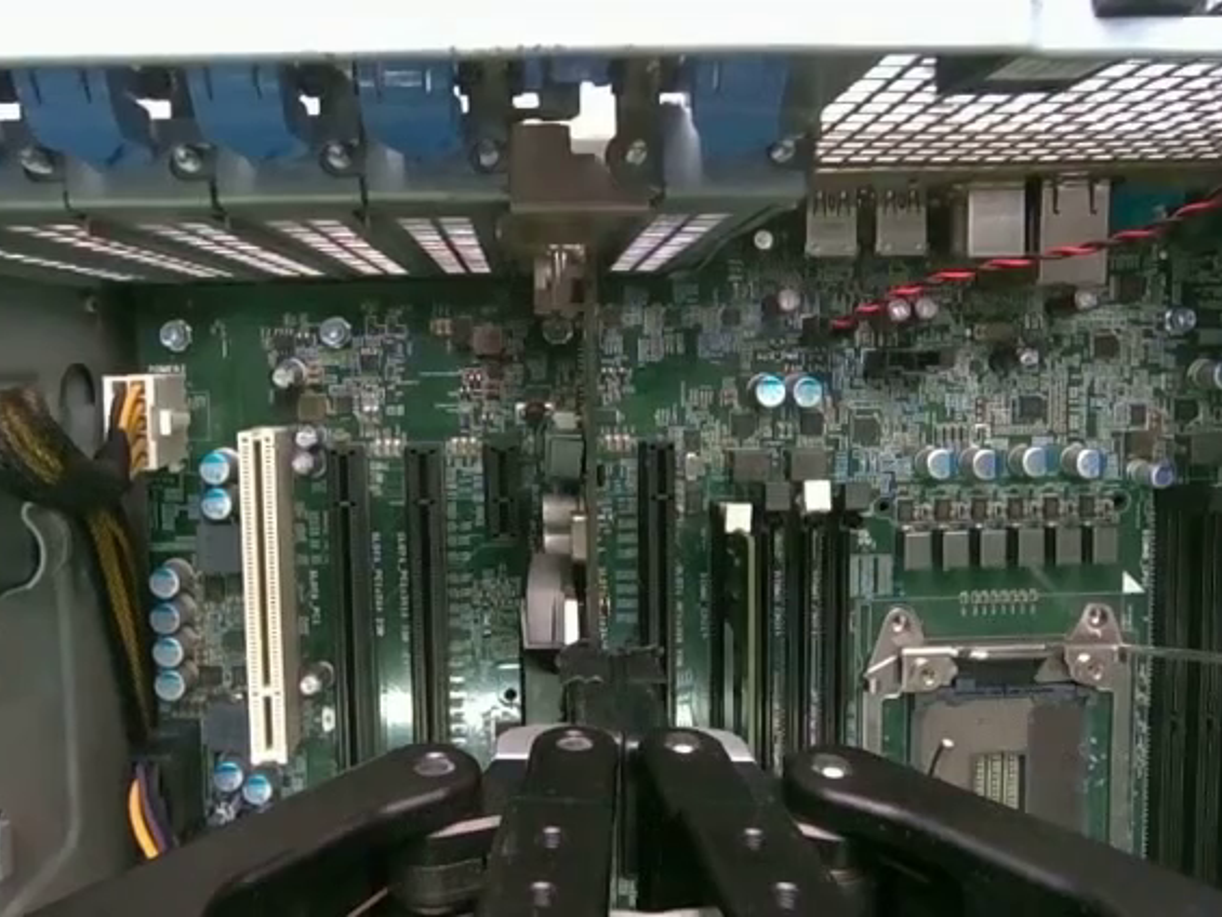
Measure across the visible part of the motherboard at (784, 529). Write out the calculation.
Real size ≈ 27.7 cm
Edge pixels: (148, 510), (1169, 541)
Apparent size = √((1169 - 148)² + (541 - 510)²) = 1021 px
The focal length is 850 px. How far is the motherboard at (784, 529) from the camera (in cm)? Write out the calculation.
Depth = focal length × real size / apparent size = 850 × 27.7 / 1021 = 23.1 cm
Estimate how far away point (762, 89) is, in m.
0.10
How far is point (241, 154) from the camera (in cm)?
11.5
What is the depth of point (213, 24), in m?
0.07
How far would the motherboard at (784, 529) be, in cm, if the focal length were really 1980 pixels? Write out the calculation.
Depth = focal length × real size / apparent size = 1980 × 27.7 / 1021 = 53.7 cm
